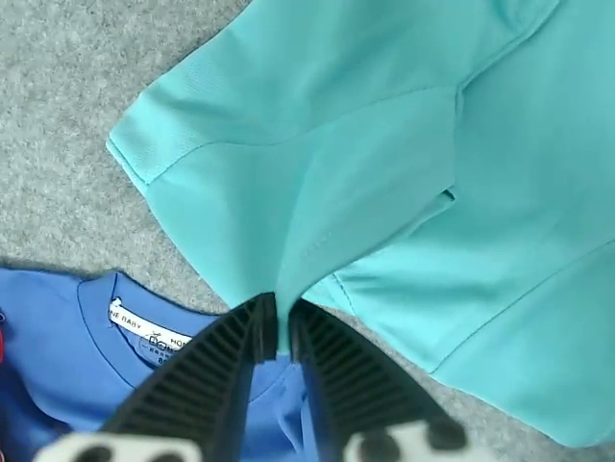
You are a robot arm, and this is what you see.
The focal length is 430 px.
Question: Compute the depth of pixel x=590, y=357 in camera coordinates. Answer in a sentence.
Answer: That's 19.3 cm.

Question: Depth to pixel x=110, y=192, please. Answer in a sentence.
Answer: Its depth is about 24.1 cm.

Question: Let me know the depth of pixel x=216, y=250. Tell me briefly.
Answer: About 21.4 cm from the camera.

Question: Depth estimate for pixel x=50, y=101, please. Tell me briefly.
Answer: About 23.6 cm from the camera.

